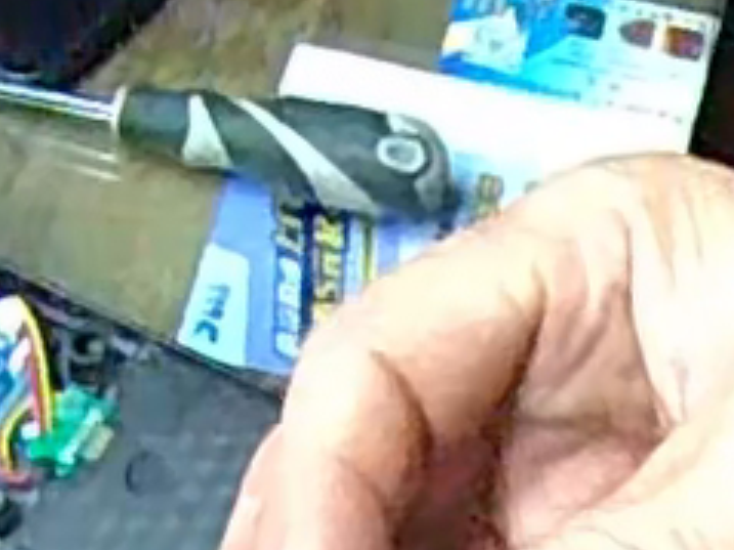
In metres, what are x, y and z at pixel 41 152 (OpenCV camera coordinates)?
(-0.111, -0.042, 0.607)

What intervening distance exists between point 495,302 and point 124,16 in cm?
42.8

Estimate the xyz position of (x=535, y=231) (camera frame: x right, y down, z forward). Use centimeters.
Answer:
(2.2, -0.6, 23.3)

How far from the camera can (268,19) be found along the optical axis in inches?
25.35

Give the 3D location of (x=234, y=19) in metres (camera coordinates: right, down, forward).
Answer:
(-0.047, -0.091, 0.639)

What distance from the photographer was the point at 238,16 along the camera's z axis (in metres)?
0.64

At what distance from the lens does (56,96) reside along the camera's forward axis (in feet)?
1.97

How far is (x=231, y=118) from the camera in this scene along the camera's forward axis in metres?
0.58

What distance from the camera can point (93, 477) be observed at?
0.47m

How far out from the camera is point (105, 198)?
1.963 feet

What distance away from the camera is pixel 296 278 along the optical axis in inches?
22.68

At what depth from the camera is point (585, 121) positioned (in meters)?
0.62

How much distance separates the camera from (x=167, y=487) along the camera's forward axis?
456 millimetres

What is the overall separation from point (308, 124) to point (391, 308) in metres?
0.35
